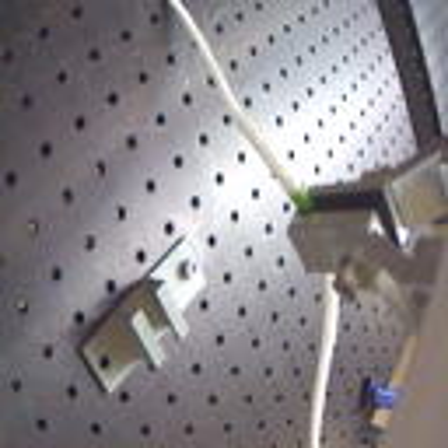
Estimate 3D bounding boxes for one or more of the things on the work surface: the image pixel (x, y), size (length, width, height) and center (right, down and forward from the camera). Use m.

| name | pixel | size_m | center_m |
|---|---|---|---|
| silver metal bracket | [134, 334] | [0.088, 0.032, 0.029] | [-0.043, 0.043, 0.220] |

